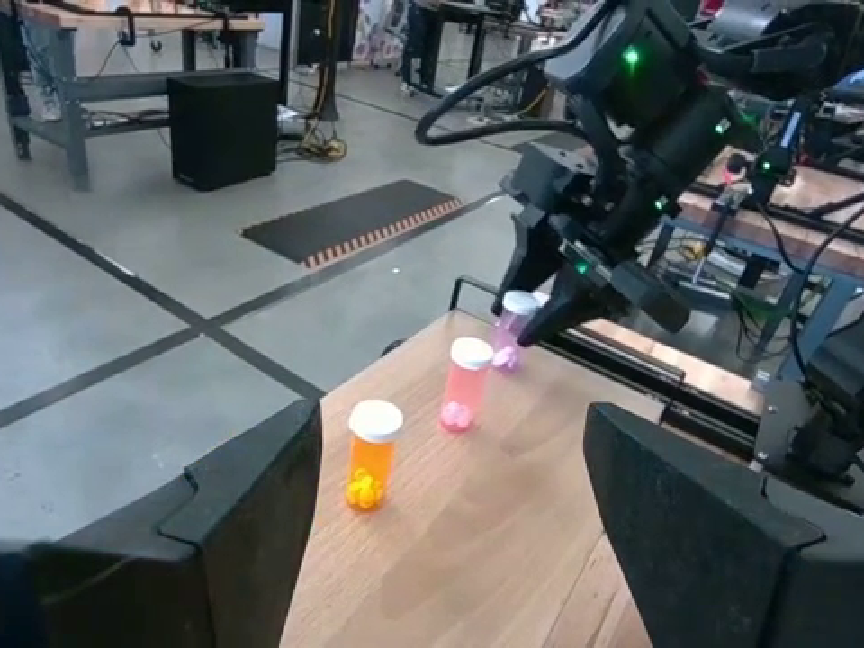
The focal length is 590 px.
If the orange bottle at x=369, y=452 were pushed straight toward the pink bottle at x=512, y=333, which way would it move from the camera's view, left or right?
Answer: right
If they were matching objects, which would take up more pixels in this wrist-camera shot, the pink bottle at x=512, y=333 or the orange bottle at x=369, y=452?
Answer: the orange bottle
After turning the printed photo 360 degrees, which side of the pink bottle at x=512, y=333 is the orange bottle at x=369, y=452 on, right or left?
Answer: left
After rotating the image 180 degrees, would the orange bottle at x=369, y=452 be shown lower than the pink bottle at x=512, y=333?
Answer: no
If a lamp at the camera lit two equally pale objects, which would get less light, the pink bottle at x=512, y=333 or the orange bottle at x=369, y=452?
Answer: the pink bottle
